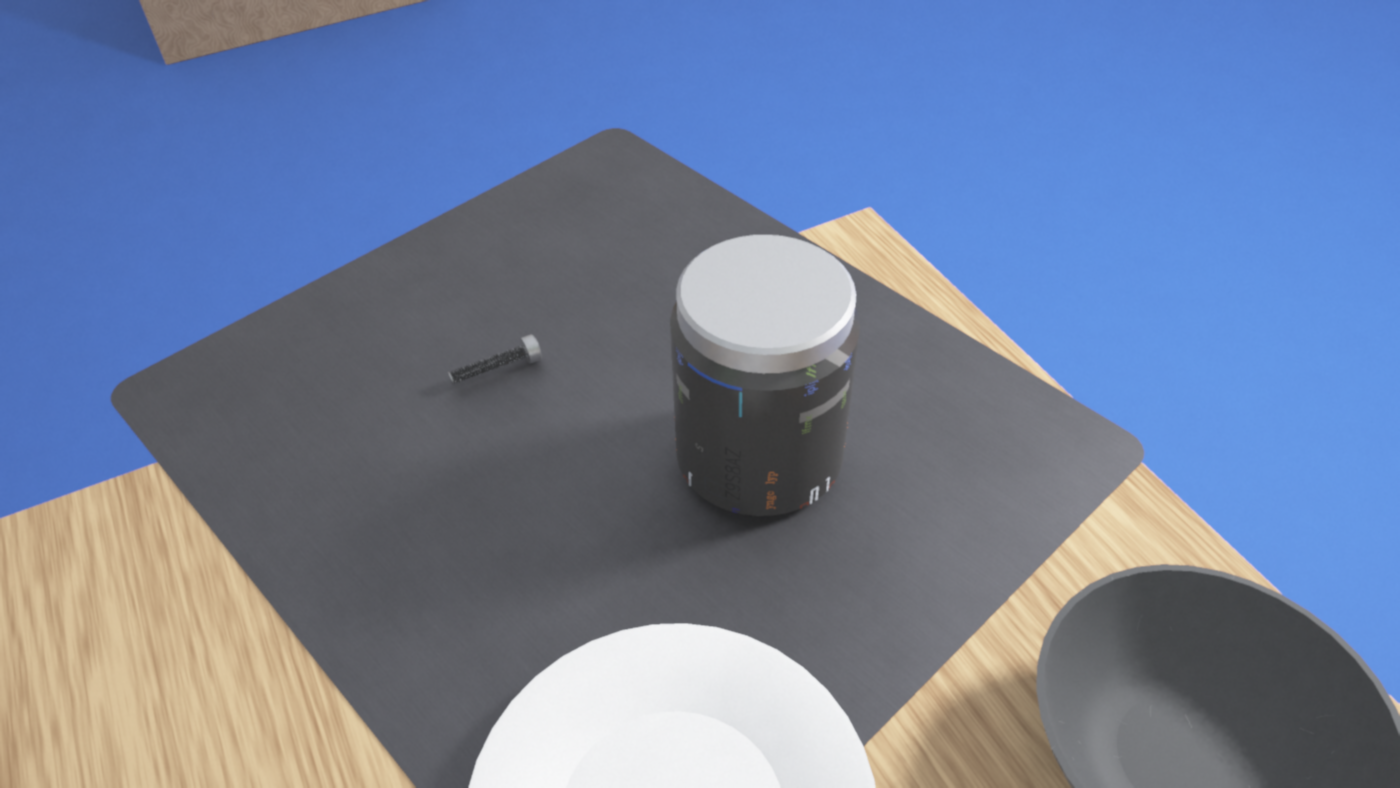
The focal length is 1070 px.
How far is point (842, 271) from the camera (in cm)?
47.9
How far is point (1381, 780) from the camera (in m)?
0.402
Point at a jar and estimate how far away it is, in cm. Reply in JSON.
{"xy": [763, 372], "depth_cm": 45.4}
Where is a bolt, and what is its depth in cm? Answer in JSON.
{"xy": [501, 359], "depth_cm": 59.3}
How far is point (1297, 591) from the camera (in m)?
1.199
